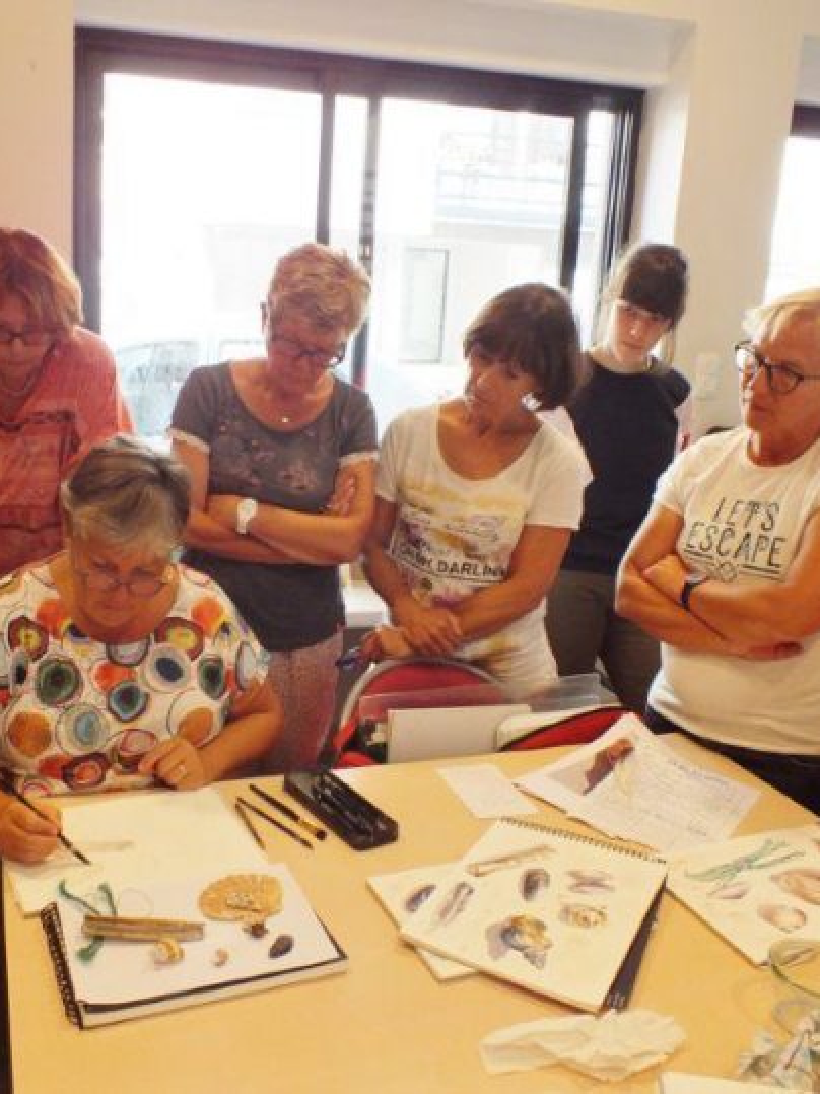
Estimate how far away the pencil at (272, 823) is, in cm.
145.4
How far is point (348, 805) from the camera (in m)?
1.485
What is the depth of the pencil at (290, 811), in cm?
147.8
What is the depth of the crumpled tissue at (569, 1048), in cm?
104.7
